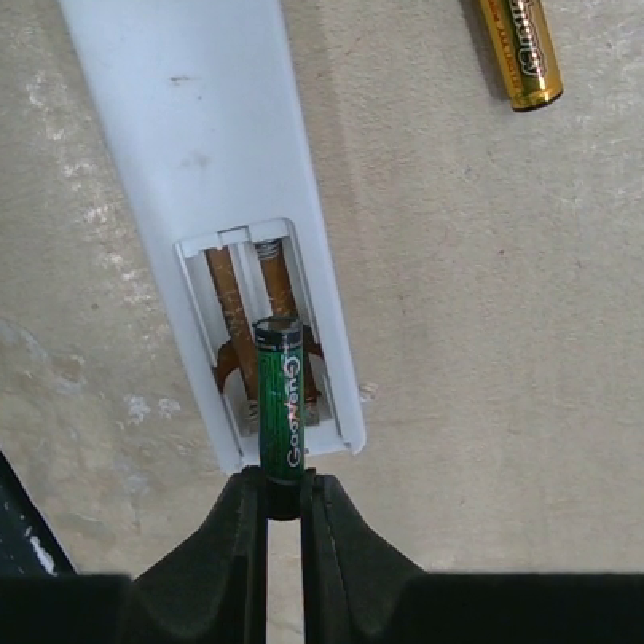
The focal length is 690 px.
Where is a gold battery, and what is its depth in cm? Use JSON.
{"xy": [514, 23], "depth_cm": 12.7}
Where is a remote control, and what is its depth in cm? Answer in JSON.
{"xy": [166, 94], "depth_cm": 11.8}
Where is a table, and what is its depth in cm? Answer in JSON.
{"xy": [596, 302], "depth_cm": 16.9}
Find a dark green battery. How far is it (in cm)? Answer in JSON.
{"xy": [281, 405], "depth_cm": 13.8}
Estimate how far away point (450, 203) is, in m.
0.153
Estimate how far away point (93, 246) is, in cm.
15.4
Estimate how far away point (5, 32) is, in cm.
13.1
